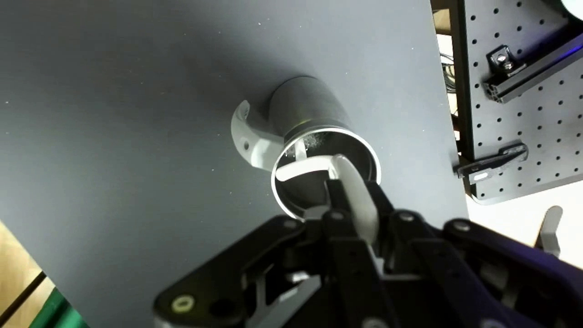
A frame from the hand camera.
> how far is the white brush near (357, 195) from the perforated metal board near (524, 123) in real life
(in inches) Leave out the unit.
18.8
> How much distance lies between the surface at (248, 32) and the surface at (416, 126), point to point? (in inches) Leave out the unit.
10.7
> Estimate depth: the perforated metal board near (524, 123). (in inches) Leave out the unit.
19.6
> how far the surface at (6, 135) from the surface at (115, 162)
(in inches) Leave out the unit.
5.7
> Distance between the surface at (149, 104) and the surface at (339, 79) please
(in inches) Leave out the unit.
10.3
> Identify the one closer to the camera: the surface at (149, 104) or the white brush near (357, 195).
white brush near (357, 195)
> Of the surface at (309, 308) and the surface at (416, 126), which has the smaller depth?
surface at (309, 308)
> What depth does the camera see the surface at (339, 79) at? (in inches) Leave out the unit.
18.0
